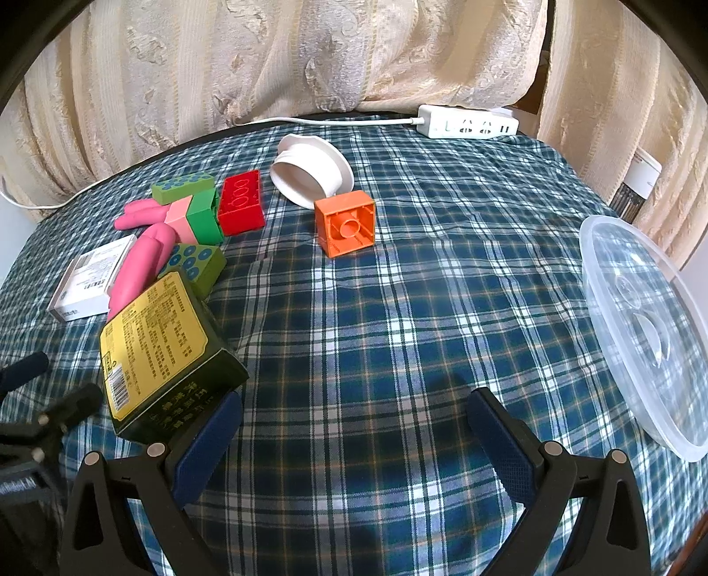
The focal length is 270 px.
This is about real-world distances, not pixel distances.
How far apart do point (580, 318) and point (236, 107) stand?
51.0cm

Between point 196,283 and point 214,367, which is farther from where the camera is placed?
point 196,283

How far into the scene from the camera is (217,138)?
33.7 cm

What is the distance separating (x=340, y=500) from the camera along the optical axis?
89mm

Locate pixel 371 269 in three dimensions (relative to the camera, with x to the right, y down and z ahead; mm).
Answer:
(9, -24, 158)

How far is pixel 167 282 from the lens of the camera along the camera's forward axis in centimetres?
11.2

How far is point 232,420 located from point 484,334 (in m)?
0.13

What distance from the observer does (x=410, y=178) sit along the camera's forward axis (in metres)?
0.23

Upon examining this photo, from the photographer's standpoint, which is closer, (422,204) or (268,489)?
(268,489)

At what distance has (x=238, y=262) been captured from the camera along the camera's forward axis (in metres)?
0.16

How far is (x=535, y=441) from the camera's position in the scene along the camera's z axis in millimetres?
66

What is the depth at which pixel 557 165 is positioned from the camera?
296 mm

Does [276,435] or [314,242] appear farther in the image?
[314,242]

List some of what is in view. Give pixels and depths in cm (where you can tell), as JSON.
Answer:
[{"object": "tea box", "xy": [163, 340], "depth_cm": 9.3}, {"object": "clear plastic bowl", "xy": [650, 328]}, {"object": "orange brick", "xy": [347, 223], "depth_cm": 15.0}, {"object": "white power strip", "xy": [467, 122], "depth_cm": 29.1}, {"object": "white lid", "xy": [311, 170], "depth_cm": 15.4}, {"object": "red brick", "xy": [241, 206], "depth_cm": 16.9}]

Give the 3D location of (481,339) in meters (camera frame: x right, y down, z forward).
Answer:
(0.065, 0.014, 0.131)

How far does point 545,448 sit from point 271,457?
0.10 meters

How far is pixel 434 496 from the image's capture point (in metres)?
0.09

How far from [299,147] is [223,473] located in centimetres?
19.0
